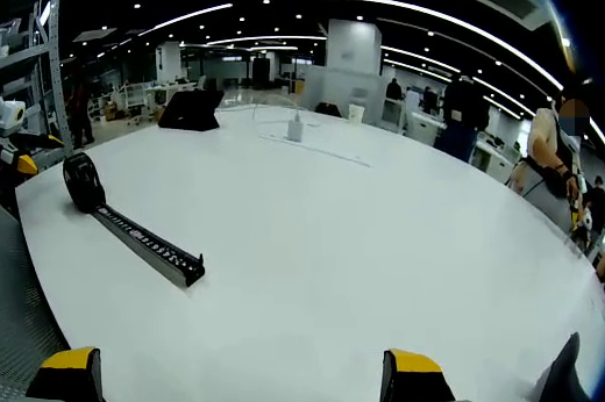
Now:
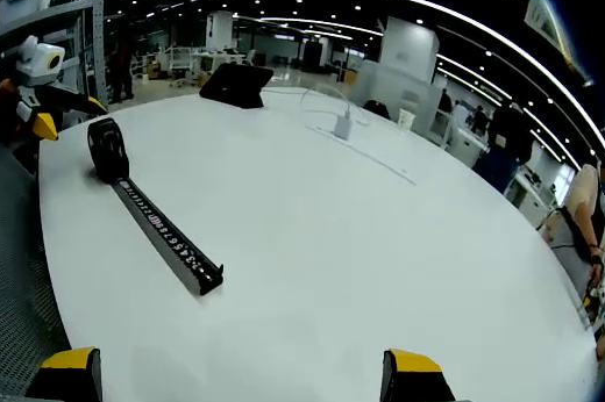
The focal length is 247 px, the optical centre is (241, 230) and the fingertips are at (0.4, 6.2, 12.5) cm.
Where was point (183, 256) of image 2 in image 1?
[166, 256]
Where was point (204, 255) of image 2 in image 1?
[184, 251]
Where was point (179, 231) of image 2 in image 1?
[159, 238]
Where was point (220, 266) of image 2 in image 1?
[199, 257]
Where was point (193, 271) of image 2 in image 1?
[177, 266]
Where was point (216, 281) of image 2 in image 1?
[199, 271]
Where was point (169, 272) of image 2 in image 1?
[154, 273]
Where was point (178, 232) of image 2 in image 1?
[158, 239]
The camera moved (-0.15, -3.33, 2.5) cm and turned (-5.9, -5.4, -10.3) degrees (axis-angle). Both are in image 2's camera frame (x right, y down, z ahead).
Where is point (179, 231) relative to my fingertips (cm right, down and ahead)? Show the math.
In image 1: (159, 238)
Lens distortion: small
With the camera's turn undone = (159, 238) rotated by (5.9, 5.4, 10.3) degrees = (186, 200)
Disparity in y = 200 - 231 = -31 px
Pixels from centre = 200 - 230 = -30 px
Depth = (focal length · move down - pixels from centre · move ahead) / disparity = (247 · (-3.33) - (-30) · 2.5) / (-31) = (-822.51 - (-75)) / (-31) = -747.51 / (-31) = 24.1 cm
Right of the camera = (x - centre x) · depth / focal length = (179 - 241) · 24.1 / 247 = -6.0 cm
Down from the camera = (y - centre y) · depth / focal length = (231 - 230) · 24.1 / 247 = 0.1 cm
From the fingertips = (right, down, depth) - fingertips = (-6.0, 0.1, 24.1) - (0.4, 6.2, 12.5) = (-6.4, -6.1, 11.6) cm
Would the fingertips close on that exact spot? no
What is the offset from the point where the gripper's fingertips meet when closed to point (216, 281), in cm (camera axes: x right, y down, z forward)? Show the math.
In image 1: (199, 271)
Lens distortion: small
With the camera's turn undone = (199, 271) rotated by (5.9, 5.4, 10.3) degrees = (219, 239)
Disparity in y = 239 - 281 = -42 px
Pixels from centre = 239 - 230 = 9 px
Depth = (focal length · move down - pixels from centre · move ahead) / disparity = (247 · (-3.33) - 9 · 2.5) / (-42) = (-822.51 - 22.5) / (-42) = -845.01 / (-42) = 20.1 cm
Right of the camera = (x - centre x) · depth / focal length = (216 - 241) · 20.1 / 247 = -2.0 cm
Down from the camera = (y - centre y) · depth / focal length = (281 - 230) · 20.1 / 247 = 4.2 cm
From the fingertips = (right, down, depth) - fingertips = (-2.0, 4.2, 20.1) - (0.4, 6.2, 12.5) = (-2.4, -2.0, 7.6) cm
Would the fingertips close on that exact spot? no
